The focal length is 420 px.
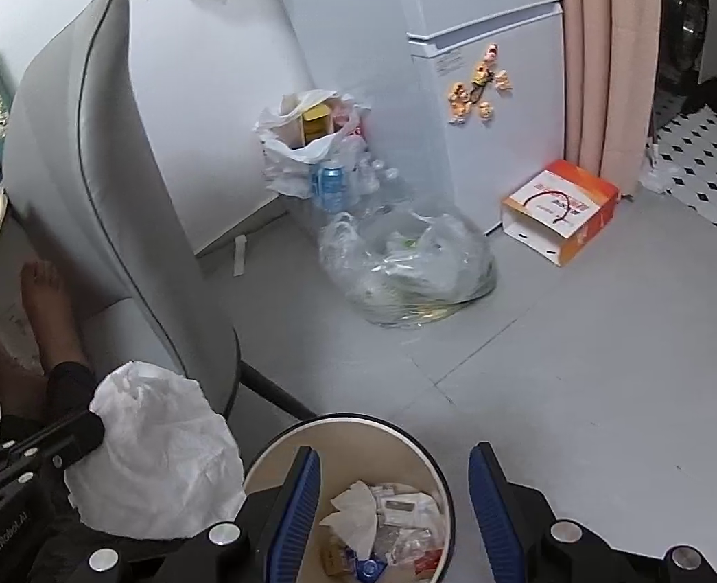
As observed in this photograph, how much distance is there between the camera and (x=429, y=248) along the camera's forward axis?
83.0 cm

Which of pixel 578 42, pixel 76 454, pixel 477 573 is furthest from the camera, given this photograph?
pixel 578 42

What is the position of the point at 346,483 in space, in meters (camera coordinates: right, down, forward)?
(-0.021, 0.274, 0.561)

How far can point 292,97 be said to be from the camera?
1.081 metres

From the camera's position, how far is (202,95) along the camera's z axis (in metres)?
1.024

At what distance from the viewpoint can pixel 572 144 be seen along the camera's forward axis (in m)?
1.034

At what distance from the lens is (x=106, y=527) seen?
143 mm

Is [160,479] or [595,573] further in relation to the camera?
[160,479]

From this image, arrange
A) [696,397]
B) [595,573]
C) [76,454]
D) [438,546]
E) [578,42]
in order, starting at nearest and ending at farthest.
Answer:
[595,573], [76,454], [438,546], [696,397], [578,42]

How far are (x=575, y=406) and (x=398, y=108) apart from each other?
74.2cm

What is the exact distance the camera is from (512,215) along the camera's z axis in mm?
1030

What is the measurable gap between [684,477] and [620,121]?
831 millimetres

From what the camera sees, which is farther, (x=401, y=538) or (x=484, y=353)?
(x=484, y=353)

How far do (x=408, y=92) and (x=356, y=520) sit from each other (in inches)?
31.28

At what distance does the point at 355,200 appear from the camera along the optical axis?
0.982 m

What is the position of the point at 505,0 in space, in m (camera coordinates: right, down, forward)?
(0.277, -0.606, 0.671)

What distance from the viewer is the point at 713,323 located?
749mm

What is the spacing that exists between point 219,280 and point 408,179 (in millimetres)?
654

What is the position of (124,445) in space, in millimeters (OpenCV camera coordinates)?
(-110, 67, 164)

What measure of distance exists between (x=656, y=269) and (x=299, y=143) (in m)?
0.979

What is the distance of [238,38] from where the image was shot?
3.158 ft

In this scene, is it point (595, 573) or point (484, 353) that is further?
point (484, 353)

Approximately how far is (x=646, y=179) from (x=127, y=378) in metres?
1.405
